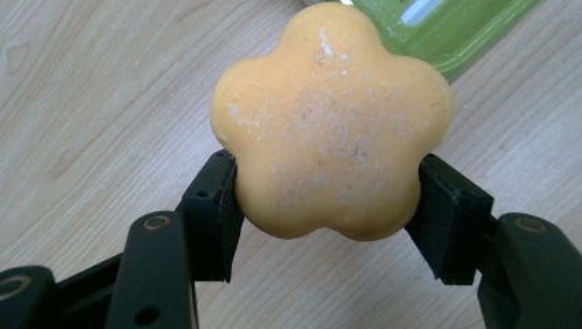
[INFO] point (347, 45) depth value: 7.5cm
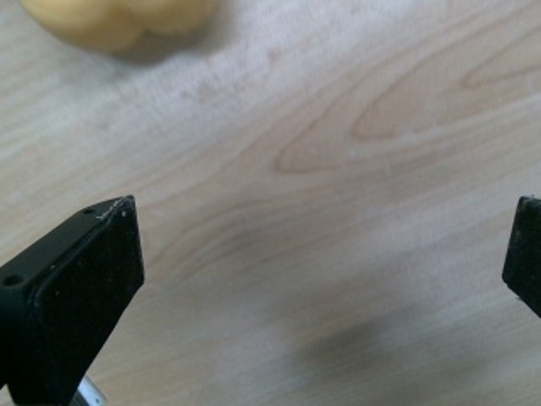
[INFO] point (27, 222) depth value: 14.1cm
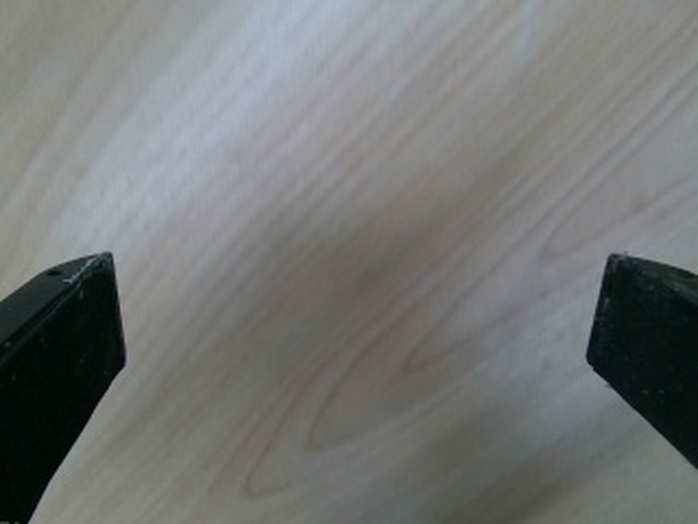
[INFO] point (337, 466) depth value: 15.1cm
